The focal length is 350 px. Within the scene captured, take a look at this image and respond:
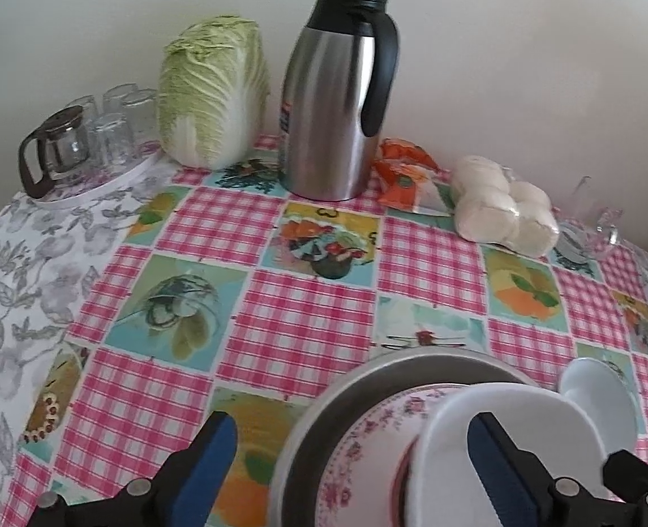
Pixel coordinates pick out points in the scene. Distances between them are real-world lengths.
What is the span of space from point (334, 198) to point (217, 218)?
14.5cm

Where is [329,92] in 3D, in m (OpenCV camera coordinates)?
(0.003, -0.186, 0.343)

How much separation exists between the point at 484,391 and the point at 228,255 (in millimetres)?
282

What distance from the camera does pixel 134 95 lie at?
1.480 feet

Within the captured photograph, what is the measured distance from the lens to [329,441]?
18.3 cm

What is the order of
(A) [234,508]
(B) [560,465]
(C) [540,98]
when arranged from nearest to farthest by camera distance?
(B) [560,465] < (A) [234,508] < (C) [540,98]

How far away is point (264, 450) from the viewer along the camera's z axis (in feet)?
0.737

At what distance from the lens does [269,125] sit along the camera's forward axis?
0.553 metres

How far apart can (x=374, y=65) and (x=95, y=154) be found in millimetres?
397

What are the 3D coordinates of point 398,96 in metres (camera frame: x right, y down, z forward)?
(0.111, -0.271, 0.503)

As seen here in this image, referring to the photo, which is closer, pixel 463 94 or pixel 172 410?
pixel 172 410

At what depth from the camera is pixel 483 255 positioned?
0.395 metres

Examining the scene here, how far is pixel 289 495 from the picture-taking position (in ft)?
0.516

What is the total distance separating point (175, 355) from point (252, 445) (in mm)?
103

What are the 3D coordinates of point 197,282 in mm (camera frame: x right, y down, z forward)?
(-124, 16, 326)

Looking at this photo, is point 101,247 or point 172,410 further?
point 101,247

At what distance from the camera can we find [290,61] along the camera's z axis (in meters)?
0.346

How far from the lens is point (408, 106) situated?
511mm

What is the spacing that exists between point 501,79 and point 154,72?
0.572m

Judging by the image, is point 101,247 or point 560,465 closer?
point 560,465

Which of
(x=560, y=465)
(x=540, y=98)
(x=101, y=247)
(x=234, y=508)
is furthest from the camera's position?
(x=540, y=98)

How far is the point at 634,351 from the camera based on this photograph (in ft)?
1.050

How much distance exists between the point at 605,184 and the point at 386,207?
467 millimetres
